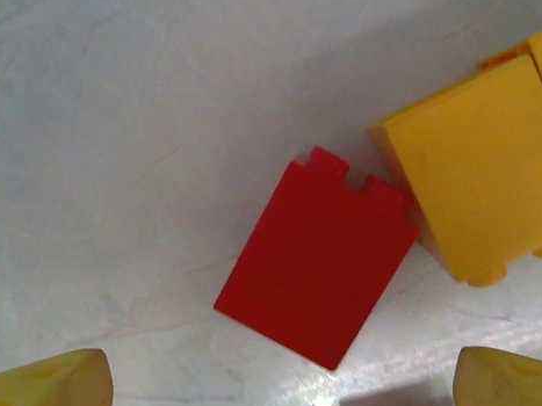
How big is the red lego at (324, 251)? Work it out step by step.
True size ≈ 3.9 cm
Edge pixels: (276, 342), (358, 190)
Apparent size = √((358 − 276)² + (342 − 190)²) = 173 px
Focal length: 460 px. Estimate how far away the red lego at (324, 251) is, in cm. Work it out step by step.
Depth = focal length × true size / apparent size = 460 × 3.9 / 173 = 10.4 cm
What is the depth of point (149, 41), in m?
0.13
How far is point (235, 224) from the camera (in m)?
0.13
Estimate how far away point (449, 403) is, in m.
0.13
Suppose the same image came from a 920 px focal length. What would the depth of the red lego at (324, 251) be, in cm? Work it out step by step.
Depth = focal length × true size / apparent size = 920 × 3.9 / 173 = 20.7 cm
